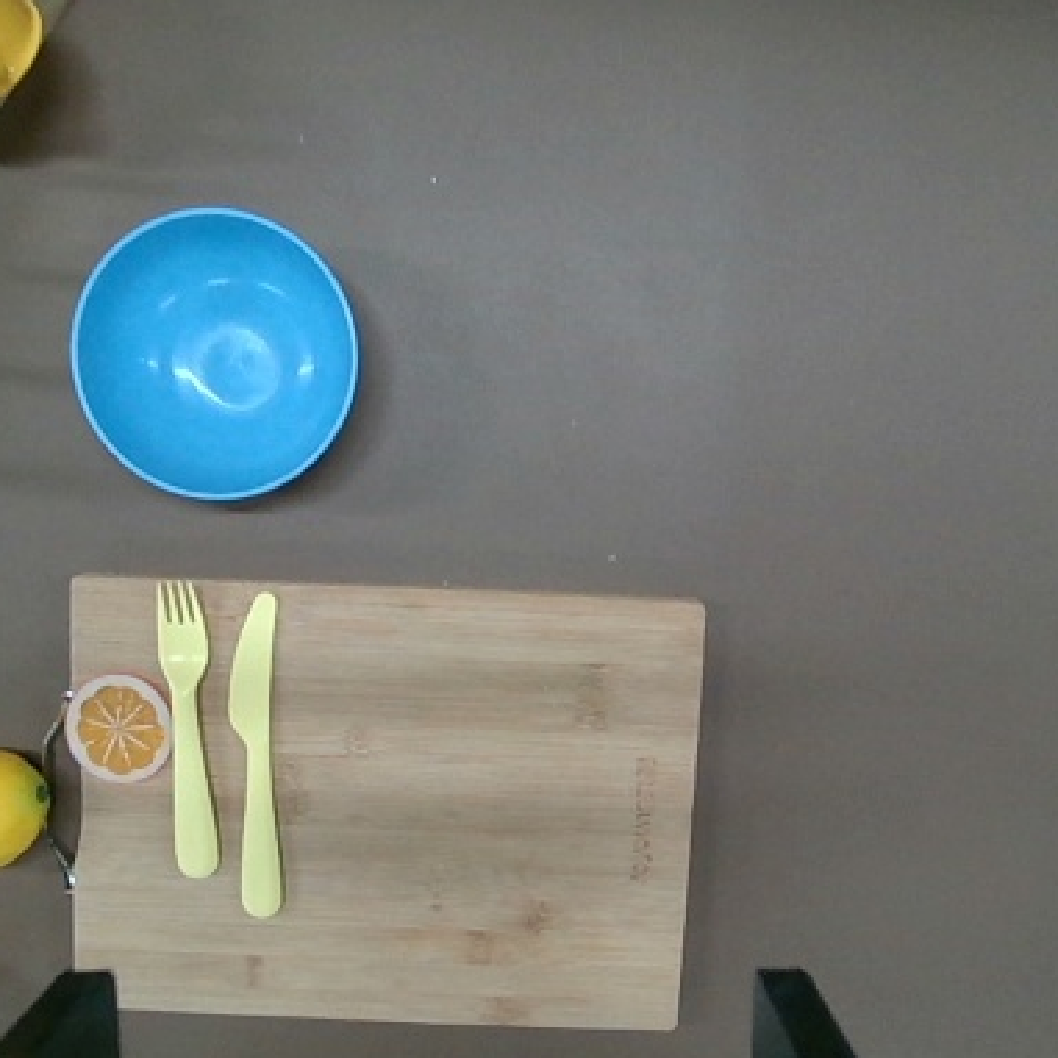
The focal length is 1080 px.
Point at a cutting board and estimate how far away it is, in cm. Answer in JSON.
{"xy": [481, 748], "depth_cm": 56.8}
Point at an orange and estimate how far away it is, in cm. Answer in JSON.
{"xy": [118, 720], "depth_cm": 56.2}
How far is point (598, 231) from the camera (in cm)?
54.8
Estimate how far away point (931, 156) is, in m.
0.545
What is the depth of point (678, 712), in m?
0.567
